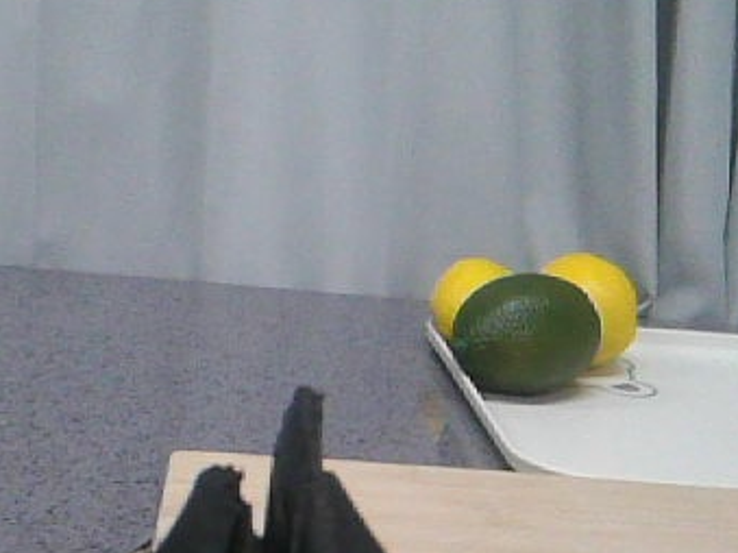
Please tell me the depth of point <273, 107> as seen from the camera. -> 75.5 cm
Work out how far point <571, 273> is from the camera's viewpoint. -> 64.6 cm
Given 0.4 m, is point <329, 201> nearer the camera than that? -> no
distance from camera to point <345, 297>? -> 79.5 cm
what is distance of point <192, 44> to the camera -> 73.5 cm
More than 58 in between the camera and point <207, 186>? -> no
